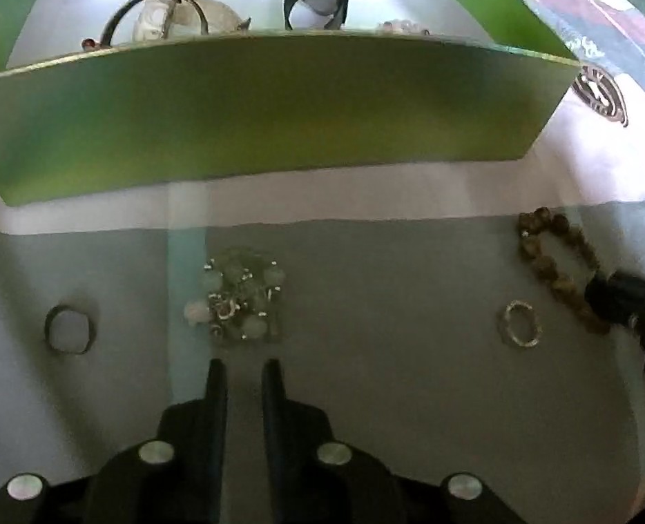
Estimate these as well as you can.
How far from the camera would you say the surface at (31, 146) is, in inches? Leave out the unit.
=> 5.0
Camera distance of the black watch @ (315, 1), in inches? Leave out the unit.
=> 9.9
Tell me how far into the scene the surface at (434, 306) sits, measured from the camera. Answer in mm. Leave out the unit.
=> 168
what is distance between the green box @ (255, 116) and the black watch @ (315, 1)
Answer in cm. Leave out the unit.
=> 16.0
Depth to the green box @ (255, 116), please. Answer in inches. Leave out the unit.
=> 5.9
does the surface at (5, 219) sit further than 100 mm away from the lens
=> Yes
